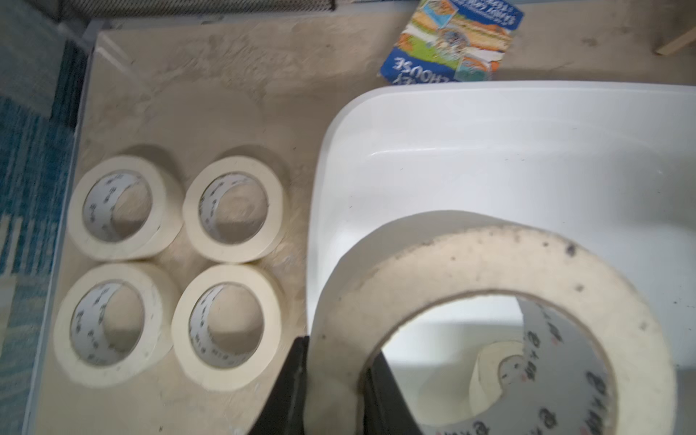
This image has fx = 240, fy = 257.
Determine the additional camera distance of pixel (178,200) over pixel (464,265). -> 0.239 m
How far does the camera sit from pixel (289,284)? -> 0.292 m
What's the camera depth reading for pixel (394,390)? -> 0.069 m
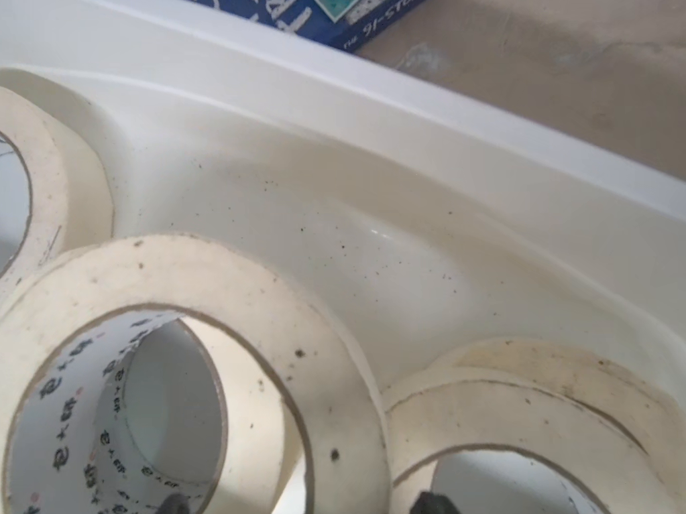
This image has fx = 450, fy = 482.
Determine the additional camera distance of pixel (60,38) over pixel (130,13). -> 0.044 m
How far does the camera sit from pixel (68,53)? -> 0.215 m
What's the camera depth reading for pixel (368,287)? -> 0.216 m
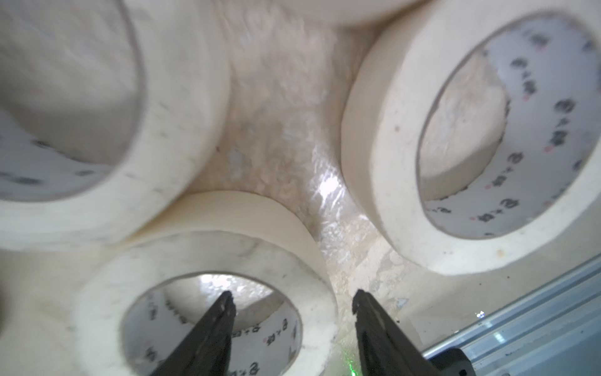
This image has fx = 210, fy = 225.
Determine the additional camera distance of pixel (73,79) over pixel (449,19). -> 0.023 m
How far does the camera sit from pixel (77,179)? -> 0.083 m
What's the camera depth reading for pixel (455,17)? -> 0.065 m
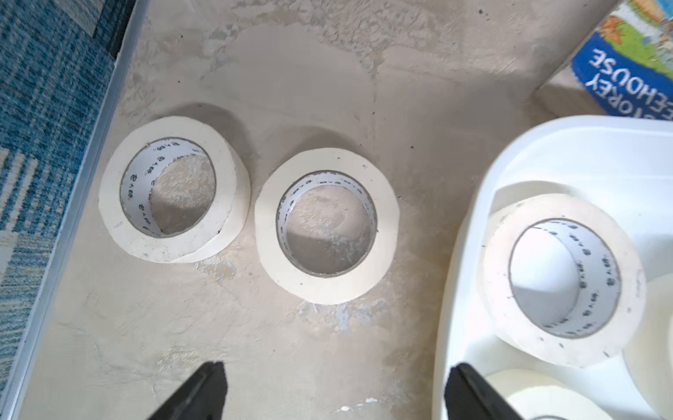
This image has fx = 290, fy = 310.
Determine the additional camera distance of pixel (85,213) over pixel (610,373). -> 0.055 m
How far does the camera sit from pixel (2,314)? -> 0.288 m
What's the camera depth reading for pixel (42,171)? -> 0.304 m
